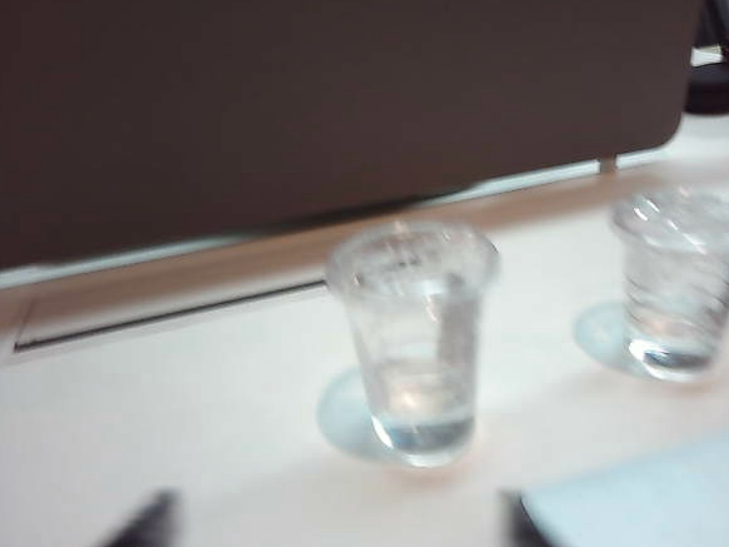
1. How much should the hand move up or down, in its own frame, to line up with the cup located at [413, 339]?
Down: 0.091 m
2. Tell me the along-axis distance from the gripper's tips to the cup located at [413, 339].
0.183 m
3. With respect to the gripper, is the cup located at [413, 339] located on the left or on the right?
Right
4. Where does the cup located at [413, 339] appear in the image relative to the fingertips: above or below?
Above
